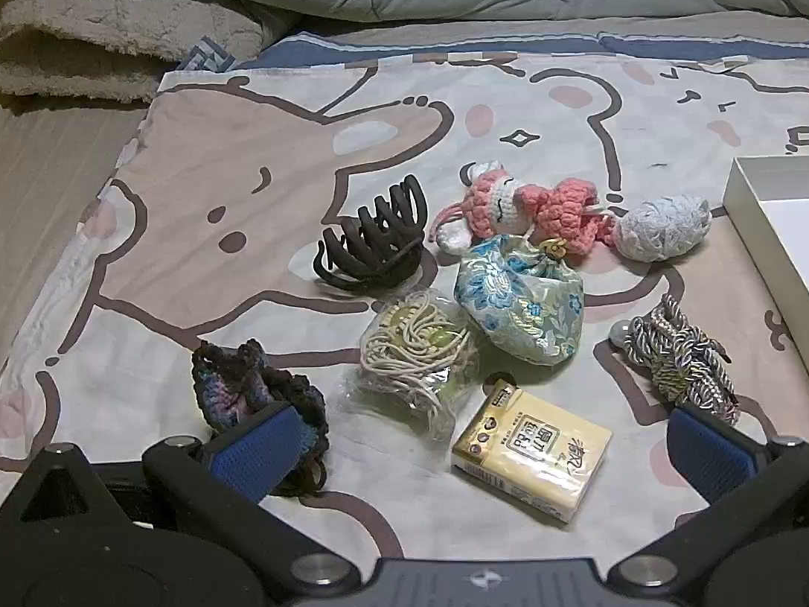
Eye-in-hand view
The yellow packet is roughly 72 millimetres across.
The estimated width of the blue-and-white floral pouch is 90 millimetres.
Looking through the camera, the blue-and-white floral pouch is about 328 millimetres away.
